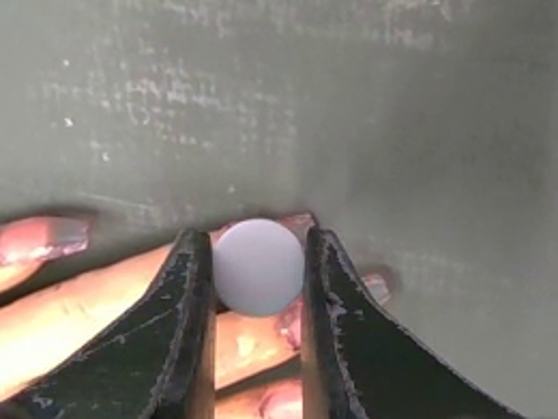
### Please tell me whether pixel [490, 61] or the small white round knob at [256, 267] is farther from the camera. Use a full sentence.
Of pixel [490, 61] and the small white round knob at [256, 267], the camera is farther from pixel [490, 61].

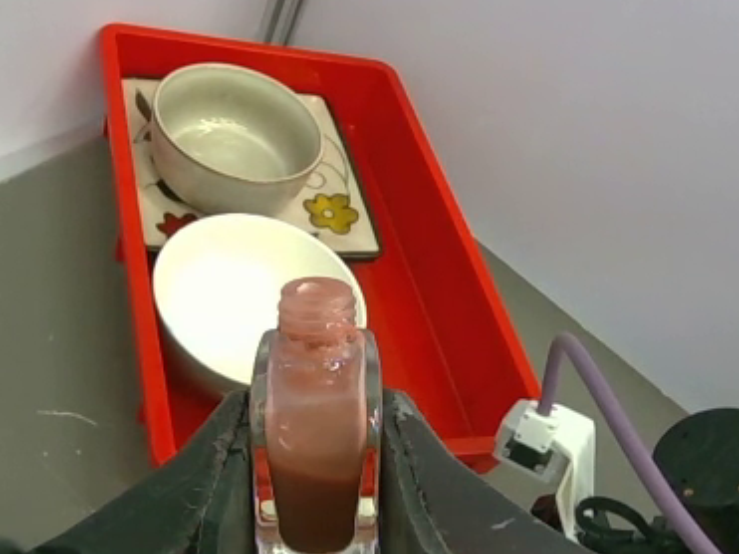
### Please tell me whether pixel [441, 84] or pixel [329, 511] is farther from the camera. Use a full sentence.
Of pixel [441, 84] and pixel [329, 511], the camera is farther from pixel [441, 84].

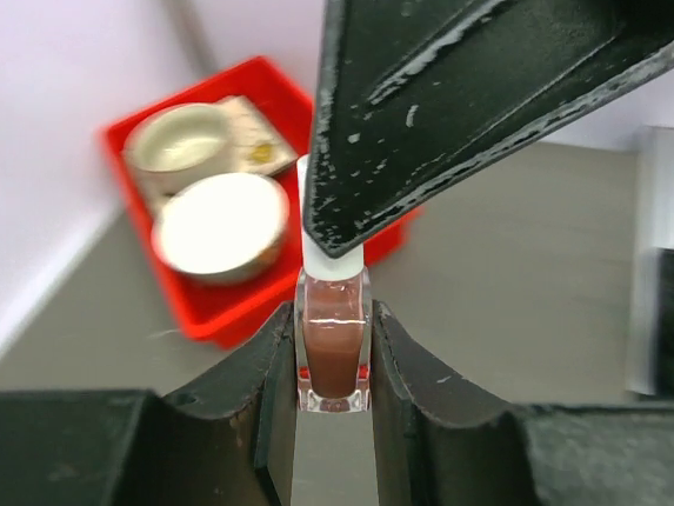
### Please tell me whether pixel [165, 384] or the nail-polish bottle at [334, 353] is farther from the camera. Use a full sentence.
Of pixel [165, 384] and the nail-polish bottle at [334, 353], the camera is farther from pixel [165, 384].

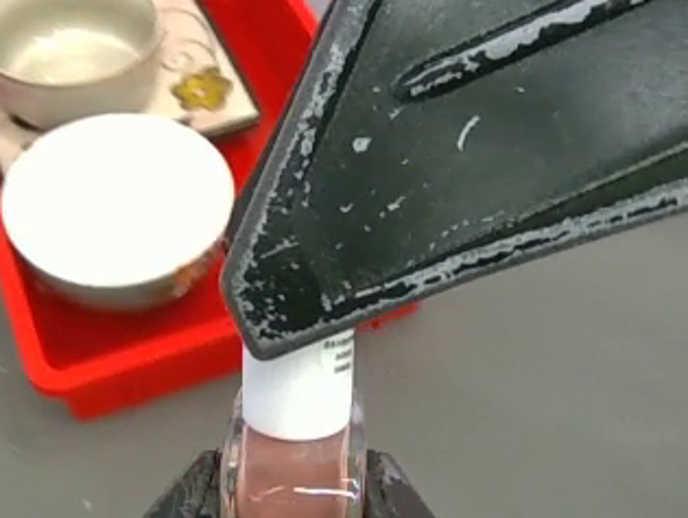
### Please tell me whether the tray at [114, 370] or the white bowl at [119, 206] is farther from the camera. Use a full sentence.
Of the tray at [114, 370] and the white bowl at [119, 206], the camera is farther from the white bowl.

